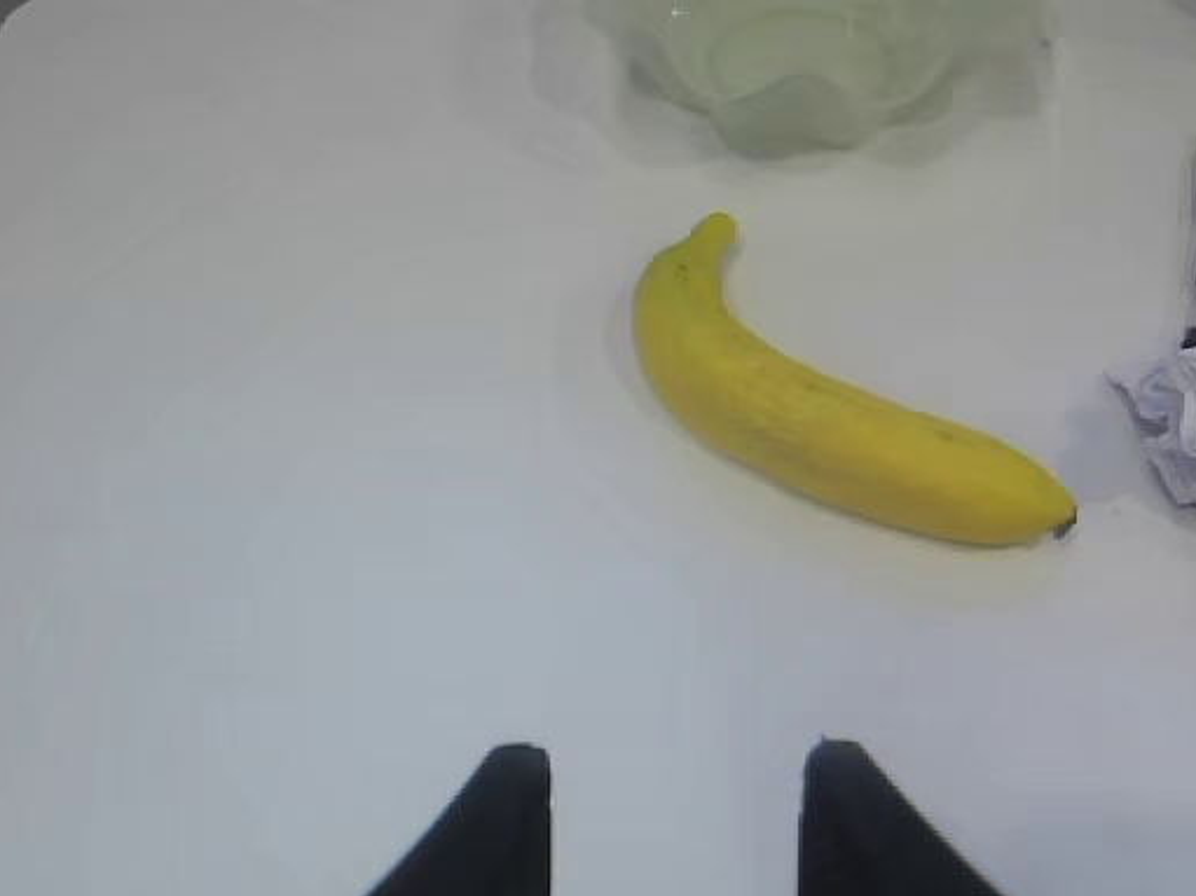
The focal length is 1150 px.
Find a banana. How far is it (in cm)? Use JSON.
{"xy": [904, 469], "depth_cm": 38.4}
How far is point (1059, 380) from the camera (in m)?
0.449
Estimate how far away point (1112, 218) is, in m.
0.504
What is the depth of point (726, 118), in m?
0.531
